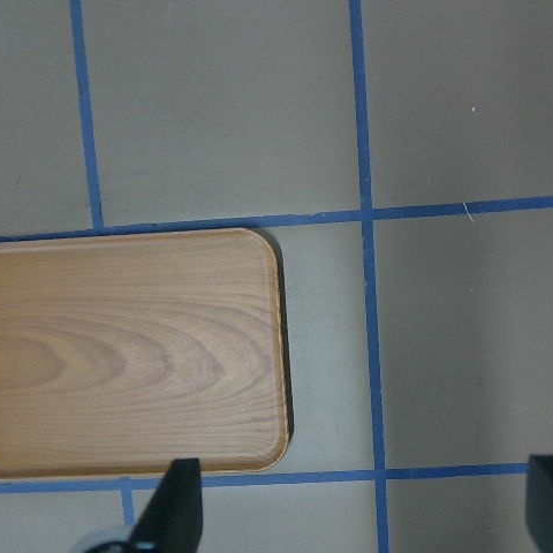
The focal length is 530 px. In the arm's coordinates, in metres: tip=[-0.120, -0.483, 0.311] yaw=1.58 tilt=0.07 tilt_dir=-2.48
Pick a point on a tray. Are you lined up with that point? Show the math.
Tray: pixel (112, 354)
Spot straight below the gripper: (350, 320)
Error right in the picture: about -0.222 m
Error up in the picture: about -0.028 m
Picture right, in the arm's axes = (cos(yaw), sin(yaw)) = (cos(1.58), sin(1.58)) = (-0.009, 1.000)
Picture up, in the arm's axes = (-sin(yaw), cos(yaw)) = (-1.000, -0.009)
Move = error right * picture right + error up * picture up = -0.222 * (-0.009, 1.000) + (-0.028) * (-1.000, -0.009) = (0.030, -0.222) m
Target = tip + move = (-0.120, -0.483) + (0.030, -0.222) = (-0.090, -0.705) m
Distance to move = sqrt(0.030^2 + (-0.222)^2) = 0.224 m
Lined up (within 0.02 m)? 0.224 >= 0.02, so no
